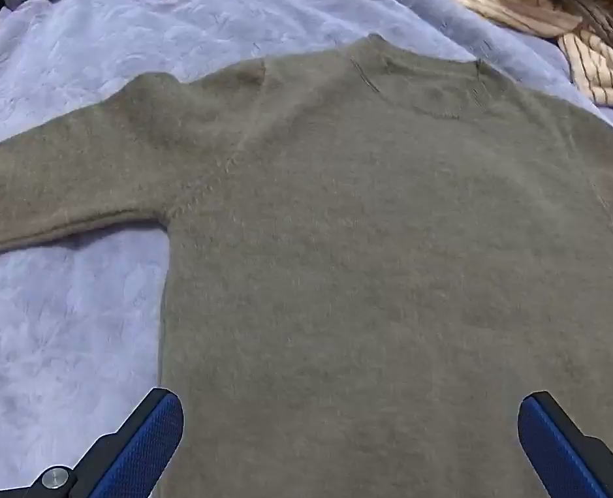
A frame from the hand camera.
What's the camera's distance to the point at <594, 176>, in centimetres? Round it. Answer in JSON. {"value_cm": 32}
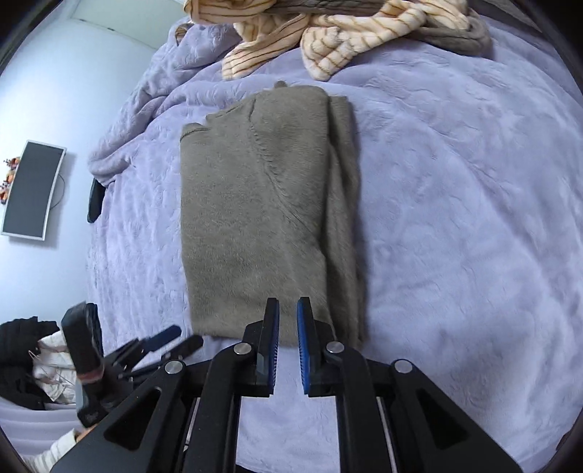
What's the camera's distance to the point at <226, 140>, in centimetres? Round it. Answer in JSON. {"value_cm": 23}
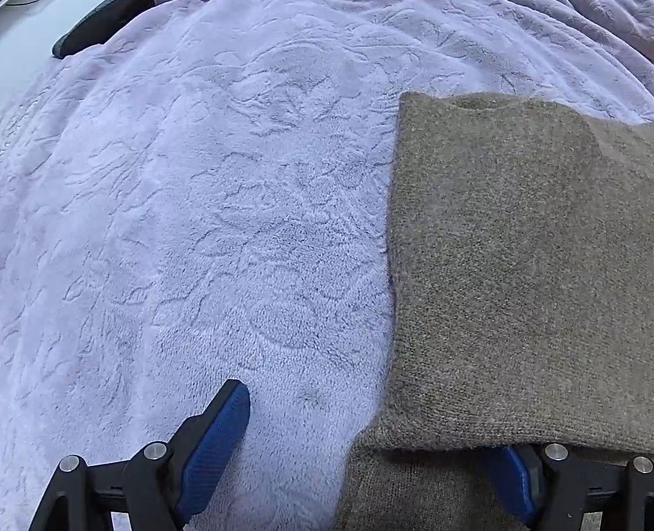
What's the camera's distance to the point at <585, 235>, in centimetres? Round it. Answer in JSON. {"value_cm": 10}
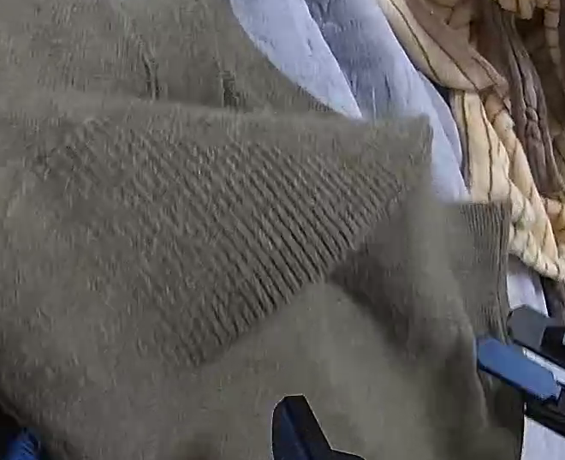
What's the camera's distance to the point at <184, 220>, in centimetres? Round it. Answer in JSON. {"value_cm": 12}
